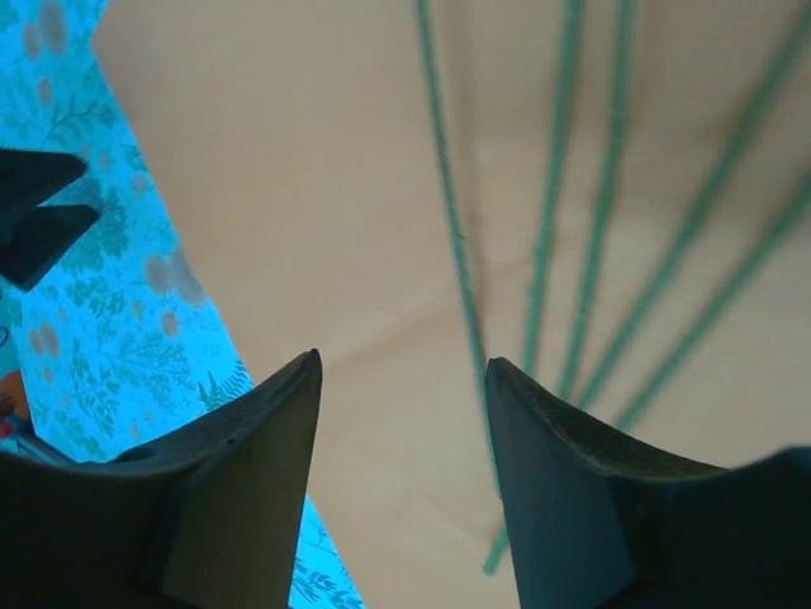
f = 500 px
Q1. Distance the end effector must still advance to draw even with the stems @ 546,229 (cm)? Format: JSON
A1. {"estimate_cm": 7.4}

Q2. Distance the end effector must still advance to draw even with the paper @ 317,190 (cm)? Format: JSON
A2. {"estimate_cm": 13.6}

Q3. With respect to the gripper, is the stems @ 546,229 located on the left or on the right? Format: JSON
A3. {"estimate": "right"}

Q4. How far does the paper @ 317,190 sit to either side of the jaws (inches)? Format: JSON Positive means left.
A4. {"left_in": 1.9}

